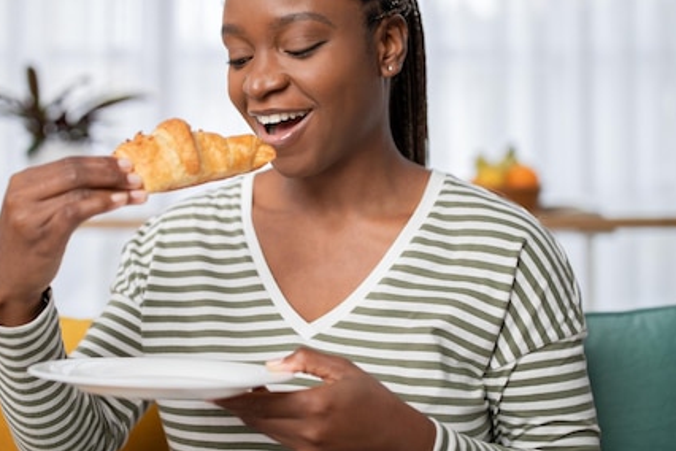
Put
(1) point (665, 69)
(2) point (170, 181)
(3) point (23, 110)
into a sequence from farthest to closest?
(1) point (665, 69) → (3) point (23, 110) → (2) point (170, 181)

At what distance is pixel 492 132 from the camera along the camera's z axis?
15.6ft

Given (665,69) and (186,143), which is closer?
(186,143)

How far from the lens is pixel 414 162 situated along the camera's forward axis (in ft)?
5.13

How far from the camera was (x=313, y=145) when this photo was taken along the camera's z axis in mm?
1281

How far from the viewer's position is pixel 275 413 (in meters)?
1.05

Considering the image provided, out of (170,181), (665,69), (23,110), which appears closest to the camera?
(170,181)

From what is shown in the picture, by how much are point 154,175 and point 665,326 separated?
0.80m

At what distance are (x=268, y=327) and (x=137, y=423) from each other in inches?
12.1

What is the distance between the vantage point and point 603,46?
4.71m

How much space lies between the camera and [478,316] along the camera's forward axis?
130cm

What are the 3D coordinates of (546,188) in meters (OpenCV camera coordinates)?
(0.92, -0.16, 4.73)

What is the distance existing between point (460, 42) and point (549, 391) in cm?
364

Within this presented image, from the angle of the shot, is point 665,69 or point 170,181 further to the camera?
point 665,69

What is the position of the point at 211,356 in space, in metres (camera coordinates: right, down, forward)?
(-0.16, 0.16, 1.34)

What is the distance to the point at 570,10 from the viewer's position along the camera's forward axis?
15.4 ft

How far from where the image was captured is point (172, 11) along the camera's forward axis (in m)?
4.79

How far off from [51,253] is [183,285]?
321mm

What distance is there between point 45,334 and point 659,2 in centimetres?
405

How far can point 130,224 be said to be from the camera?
362cm

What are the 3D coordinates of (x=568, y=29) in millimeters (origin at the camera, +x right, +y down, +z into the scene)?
(1010, -858, 4699)

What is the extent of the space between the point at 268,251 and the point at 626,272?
3.62 m

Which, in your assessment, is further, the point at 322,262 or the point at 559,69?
the point at 559,69
